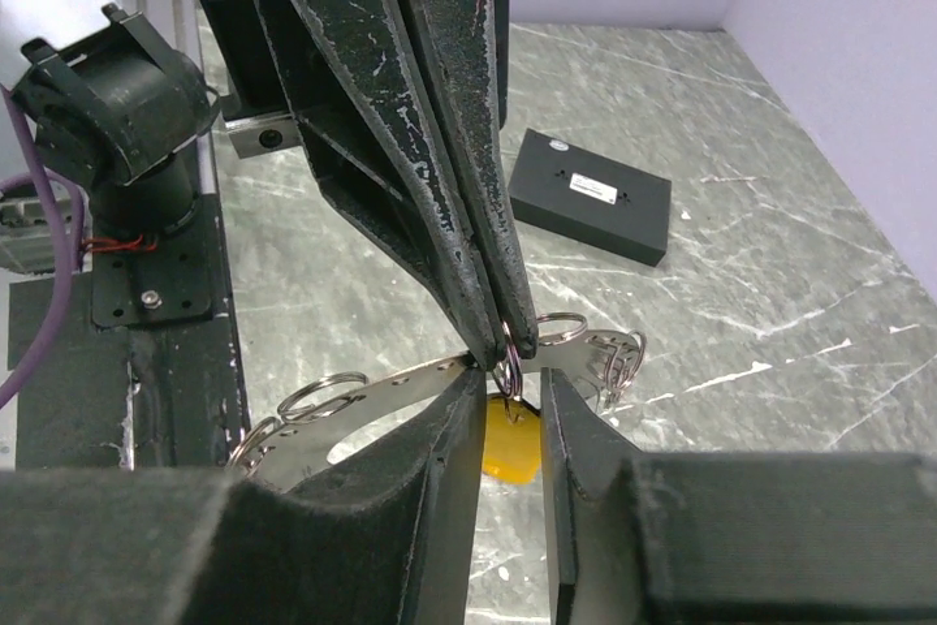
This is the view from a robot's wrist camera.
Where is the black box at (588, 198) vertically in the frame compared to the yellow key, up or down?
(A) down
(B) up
B
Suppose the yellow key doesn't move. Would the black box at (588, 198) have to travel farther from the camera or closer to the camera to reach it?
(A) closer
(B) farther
A
